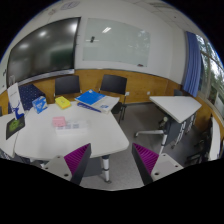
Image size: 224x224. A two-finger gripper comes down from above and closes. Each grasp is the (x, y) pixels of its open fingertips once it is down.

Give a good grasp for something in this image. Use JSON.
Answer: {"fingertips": [[52, 124], [66, 121]]}

